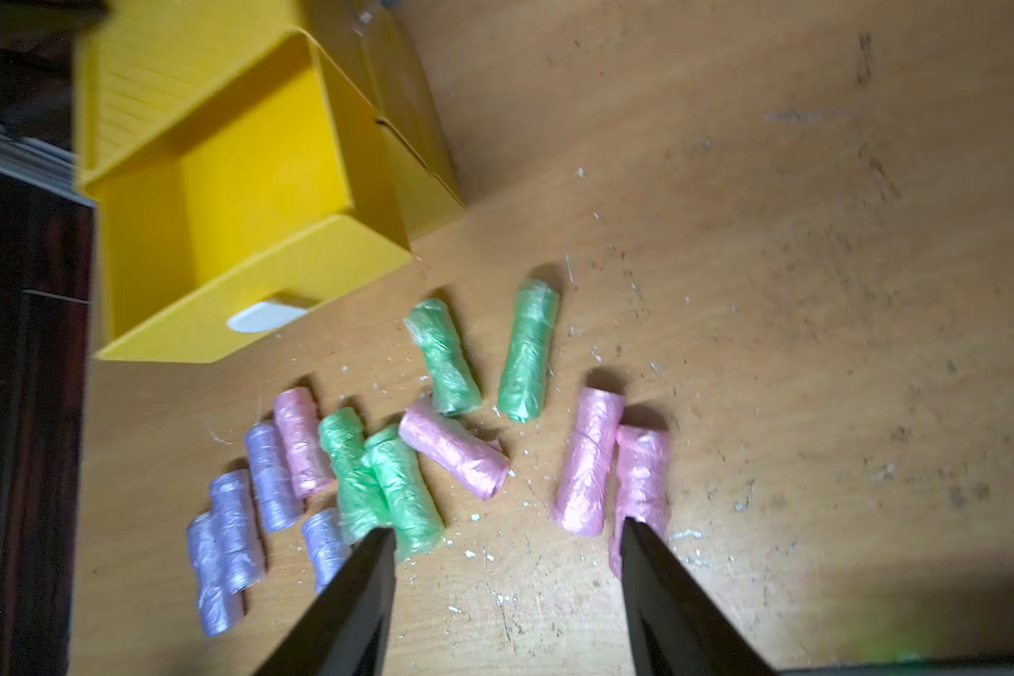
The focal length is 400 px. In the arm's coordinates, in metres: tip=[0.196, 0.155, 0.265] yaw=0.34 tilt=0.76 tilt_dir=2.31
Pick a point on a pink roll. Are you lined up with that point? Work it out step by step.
Pink roll: pixel (580, 502)
Going straight down, the gripper lands at: (603, 457)
Gap right in the picture ≈ -0.017 m
Gap up in the picture ≈ -0.031 m
Picture right, in the arm's axes = (cos(yaw), sin(yaw)) = (cos(0.34), sin(0.34)) = (0.943, 0.333)
Picture up, in the arm's axes = (-sin(yaw), cos(yaw)) = (-0.333, 0.943)
Move = gap right · picture right + gap up · picture up = -0.017 · (0.943, 0.333) + (-0.031) · (-0.333, 0.943) = (-0.006, -0.035) m
Target = tip + move = (0.196, 0.155) + (-0.006, -0.035) = (0.190, 0.120) m
Length of the move = √((-0.006)² + (-0.035)²) = 0.036 m
Lined up (within 0.02 m)? 0.036 ≥ 0.02, so no
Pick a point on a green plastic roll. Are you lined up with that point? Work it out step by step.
Green plastic roll: pixel (536, 302)
Going straight down, the gripper lands at: (603, 457)
Gap right in the picture ≈ -0.049 m
Gap up in the picture ≈ 0.118 m
Picture right, in the arm's axes = (cos(yaw), sin(yaw)) = (cos(0.34), sin(0.34)) = (0.943, 0.333)
Picture up, in the arm's axes = (-sin(yaw), cos(yaw)) = (-0.333, 0.943)
Move = gap right · picture right + gap up · picture up = -0.049 · (0.943, 0.333) + 0.118 · (-0.333, 0.943) = (-0.086, 0.095) m
Target = tip + move = (0.196, 0.155) + (-0.086, 0.095) = (0.110, 0.250) m
Length of the move = √((-0.086)² + 0.095²) = 0.128 m
Lined up (within 0.02 m)? 0.128 ≥ 0.02, so no
